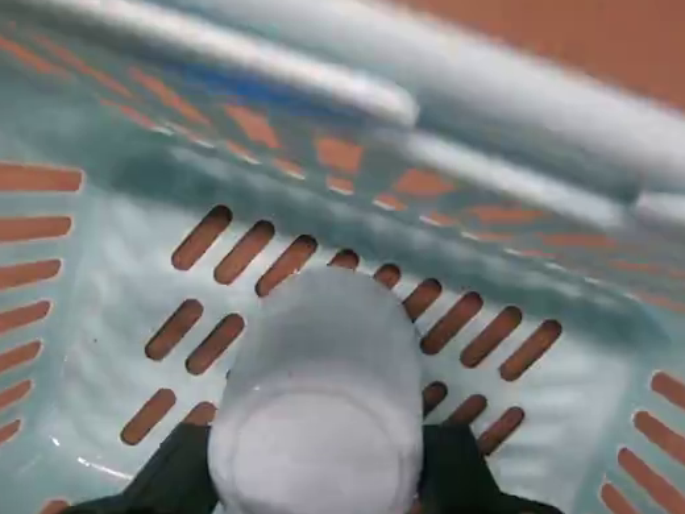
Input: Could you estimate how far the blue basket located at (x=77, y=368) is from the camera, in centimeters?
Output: 21.8 cm
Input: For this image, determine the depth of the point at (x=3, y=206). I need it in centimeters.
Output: 15.9 cm
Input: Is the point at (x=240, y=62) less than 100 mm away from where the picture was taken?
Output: yes
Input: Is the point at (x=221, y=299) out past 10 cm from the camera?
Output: yes
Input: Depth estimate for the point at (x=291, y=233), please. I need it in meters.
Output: 0.210 m
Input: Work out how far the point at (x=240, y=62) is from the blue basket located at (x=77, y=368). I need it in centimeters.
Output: 19.7 cm
